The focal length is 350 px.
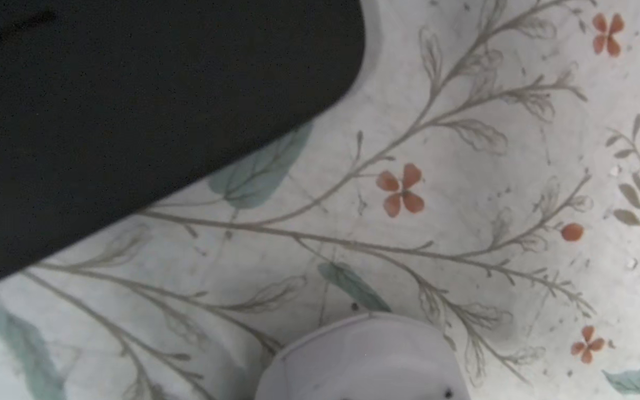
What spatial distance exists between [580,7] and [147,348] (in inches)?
5.66

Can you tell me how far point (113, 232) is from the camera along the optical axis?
93 mm

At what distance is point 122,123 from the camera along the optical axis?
71 mm

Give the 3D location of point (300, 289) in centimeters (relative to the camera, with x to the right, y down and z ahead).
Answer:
(-0.4, 2.2, 9.6)

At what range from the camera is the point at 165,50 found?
71mm

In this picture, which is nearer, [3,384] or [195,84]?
[195,84]

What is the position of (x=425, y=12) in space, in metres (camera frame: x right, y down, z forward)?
(0.028, -0.045, 0.091)

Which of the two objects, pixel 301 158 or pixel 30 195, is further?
pixel 301 158

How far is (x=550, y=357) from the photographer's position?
0.332ft

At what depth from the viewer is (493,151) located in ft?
0.310

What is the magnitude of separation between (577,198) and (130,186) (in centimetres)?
11.5

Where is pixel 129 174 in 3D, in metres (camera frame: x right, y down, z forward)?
(-0.033, -0.004, 0.072)

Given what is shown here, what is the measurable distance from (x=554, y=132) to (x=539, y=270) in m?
0.039

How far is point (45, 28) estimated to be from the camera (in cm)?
6.8

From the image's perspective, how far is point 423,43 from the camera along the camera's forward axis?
0.300 feet

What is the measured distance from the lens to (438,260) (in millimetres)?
97

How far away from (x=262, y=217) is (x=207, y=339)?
3.3 cm

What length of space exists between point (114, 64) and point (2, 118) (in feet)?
0.061

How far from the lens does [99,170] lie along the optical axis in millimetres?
72

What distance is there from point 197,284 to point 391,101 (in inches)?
2.58

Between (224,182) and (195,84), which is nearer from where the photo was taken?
(195,84)
